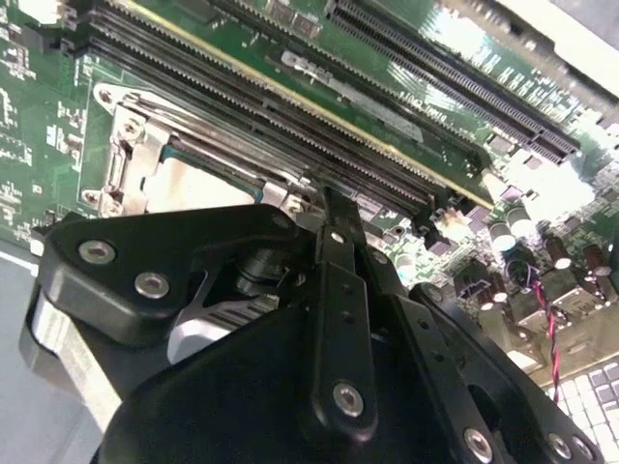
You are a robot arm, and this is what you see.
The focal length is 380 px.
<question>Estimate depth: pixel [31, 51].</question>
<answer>The camera is 14 centimeters from pixel [31, 51].</answer>
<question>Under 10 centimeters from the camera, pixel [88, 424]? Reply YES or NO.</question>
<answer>NO</answer>
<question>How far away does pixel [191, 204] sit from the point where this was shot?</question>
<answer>Its depth is about 16 centimeters.</answer>
